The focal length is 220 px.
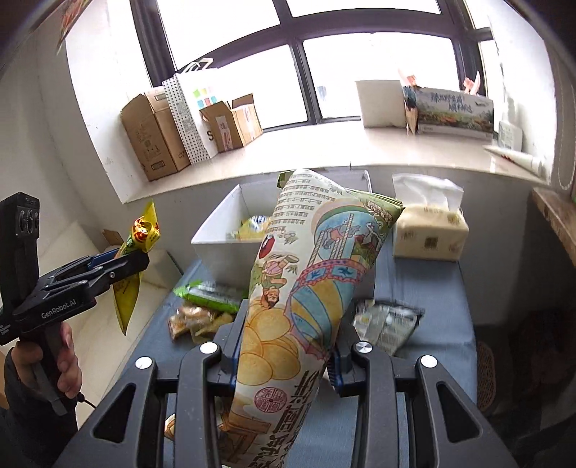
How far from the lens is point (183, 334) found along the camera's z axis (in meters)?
0.35

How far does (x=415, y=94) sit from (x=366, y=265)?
0.70 m

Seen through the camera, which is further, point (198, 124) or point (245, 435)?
point (198, 124)

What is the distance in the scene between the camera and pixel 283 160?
0.52 meters

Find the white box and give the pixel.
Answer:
(216, 241)

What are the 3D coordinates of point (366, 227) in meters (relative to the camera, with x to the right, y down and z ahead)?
(0.033, -0.009, 0.085)

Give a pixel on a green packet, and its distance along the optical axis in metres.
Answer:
(212, 295), 0.350 metres

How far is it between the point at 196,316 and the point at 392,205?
333 mm

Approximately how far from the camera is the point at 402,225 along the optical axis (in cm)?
32.0

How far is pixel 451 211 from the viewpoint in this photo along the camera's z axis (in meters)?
0.29

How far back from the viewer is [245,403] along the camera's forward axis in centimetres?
6.2

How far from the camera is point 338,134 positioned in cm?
62.7

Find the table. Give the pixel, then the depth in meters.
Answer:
[432, 295], 0.286 meters

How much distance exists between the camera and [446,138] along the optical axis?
0.47 metres

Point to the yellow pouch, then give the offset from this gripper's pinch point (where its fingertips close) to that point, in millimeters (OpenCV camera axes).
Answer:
(145, 233), offset (-116, -50, 29)

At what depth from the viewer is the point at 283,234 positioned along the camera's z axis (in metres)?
0.09

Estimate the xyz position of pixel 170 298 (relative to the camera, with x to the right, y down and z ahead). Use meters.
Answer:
(-0.248, 0.108, 0.429)

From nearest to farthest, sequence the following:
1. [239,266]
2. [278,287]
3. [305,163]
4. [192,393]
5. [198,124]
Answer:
[192,393]
[278,287]
[239,266]
[305,163]
[198,124]

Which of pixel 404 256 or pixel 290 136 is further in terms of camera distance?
pixel 290 136

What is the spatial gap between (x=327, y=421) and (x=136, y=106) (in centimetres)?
109.1

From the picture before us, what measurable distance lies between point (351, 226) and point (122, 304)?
0.20 m

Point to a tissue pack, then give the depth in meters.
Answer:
(428, 230), 0.303 meters
